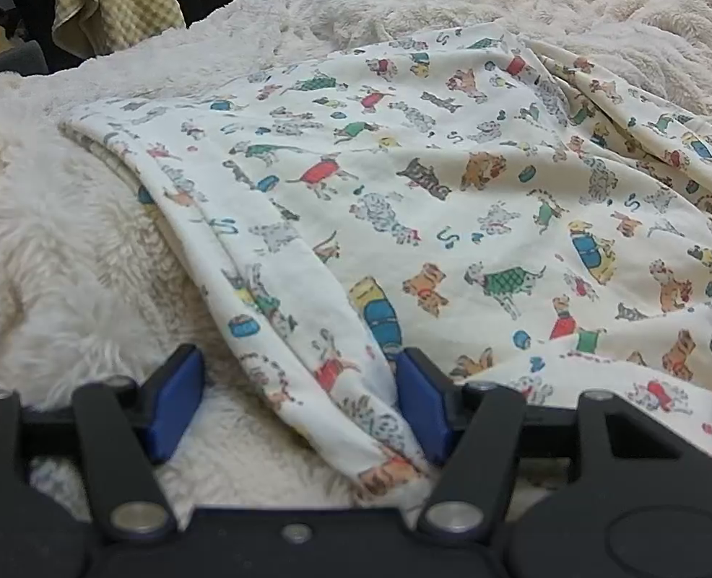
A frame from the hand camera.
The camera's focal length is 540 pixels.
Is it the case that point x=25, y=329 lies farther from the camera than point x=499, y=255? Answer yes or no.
No.

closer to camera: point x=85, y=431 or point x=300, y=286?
For point x=85, y=431 versus point x=300, y=286, closer to the camera is point x=85, y=431.

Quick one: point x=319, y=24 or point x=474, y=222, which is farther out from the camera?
For point x=474, y=222 versus point x=319, y=24, the deeper object is point x=319, y=24.

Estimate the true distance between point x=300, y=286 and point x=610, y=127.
The 3D distance between point x=300, y=286 and point x=610, y=127 comes to 25.3 cm.

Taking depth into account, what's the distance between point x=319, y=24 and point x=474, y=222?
Measured in 3D, the distance from point x=319, y=24 to point x=474, y=222 is 81.4 cm.

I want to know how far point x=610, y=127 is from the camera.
The camera's distance to point x=610, y=127 comes out to 29.3 cm.

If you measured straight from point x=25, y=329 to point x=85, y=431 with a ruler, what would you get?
The distance separating point x=25, y=329 and point x=85, y=431 is roughly 5.1 cm.

